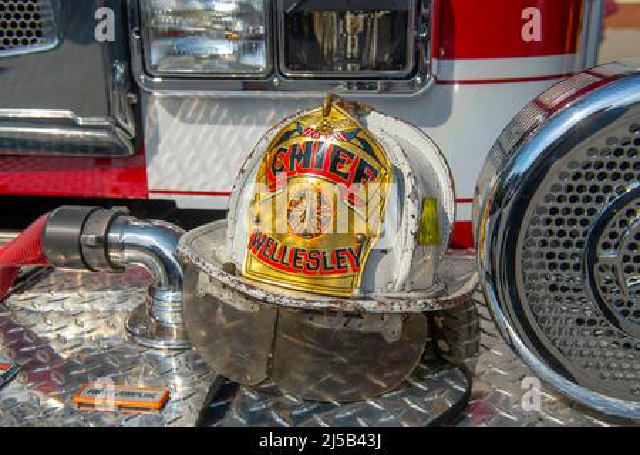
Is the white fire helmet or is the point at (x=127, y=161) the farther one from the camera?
The point at (x=127, y=161)
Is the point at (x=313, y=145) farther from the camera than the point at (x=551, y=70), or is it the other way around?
The point at (x=551, y=70)
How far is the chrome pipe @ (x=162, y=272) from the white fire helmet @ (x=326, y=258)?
0.22 meters
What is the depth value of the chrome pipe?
1.18 meters
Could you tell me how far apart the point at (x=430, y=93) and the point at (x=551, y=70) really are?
0.14 meters
